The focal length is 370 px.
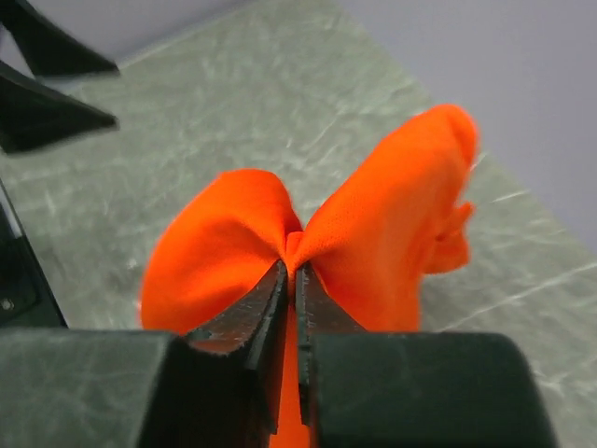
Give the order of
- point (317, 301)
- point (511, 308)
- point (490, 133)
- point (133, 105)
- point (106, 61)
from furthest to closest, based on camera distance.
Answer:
point (133, 105), point (490, 133), point (511, 308), point (106, 61), point (317, 301)

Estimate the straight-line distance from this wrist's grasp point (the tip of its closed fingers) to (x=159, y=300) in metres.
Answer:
0.063

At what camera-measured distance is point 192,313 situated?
0.159 m

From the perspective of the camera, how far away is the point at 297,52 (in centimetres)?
71.3

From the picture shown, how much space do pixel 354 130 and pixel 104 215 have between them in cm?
43.8

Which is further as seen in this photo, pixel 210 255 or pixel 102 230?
pixel 102 230

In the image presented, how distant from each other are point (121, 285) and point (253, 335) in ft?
1.763

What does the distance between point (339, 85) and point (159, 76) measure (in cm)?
33.8

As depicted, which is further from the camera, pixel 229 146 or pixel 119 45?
pixel 119 45

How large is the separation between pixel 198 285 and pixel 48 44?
329mm

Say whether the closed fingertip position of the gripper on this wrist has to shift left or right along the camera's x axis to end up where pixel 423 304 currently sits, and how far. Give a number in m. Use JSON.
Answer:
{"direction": "right", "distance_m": 0.176}

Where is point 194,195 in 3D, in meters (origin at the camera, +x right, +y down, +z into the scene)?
(-0.181, -0.043, 0.595)

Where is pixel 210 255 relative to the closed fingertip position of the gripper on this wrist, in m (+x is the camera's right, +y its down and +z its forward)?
(-0.036, -0.004, 0.009)

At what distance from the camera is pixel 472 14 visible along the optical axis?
52.8 cm

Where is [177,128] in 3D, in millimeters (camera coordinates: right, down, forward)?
(-226, -165, 645)

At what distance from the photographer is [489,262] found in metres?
0.559

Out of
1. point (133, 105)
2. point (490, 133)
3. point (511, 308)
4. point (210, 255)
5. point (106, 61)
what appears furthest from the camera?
point (133, 105)

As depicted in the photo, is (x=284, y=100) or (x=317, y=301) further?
(x=284, y=100)

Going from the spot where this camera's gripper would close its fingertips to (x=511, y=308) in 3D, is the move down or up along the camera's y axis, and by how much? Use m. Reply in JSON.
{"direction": "down", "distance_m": 0.108}

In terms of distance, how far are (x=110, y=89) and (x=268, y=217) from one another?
0.672 m

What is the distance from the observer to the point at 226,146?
631 mm

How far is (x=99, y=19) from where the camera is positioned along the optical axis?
645 millimetres

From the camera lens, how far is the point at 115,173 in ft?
2.002

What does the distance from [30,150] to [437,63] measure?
601 millimetres

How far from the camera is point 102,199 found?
0.592 meters

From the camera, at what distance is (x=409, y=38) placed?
0.653 metres

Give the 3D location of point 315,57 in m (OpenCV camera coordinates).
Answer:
(0.019, -0.319, 0.710)
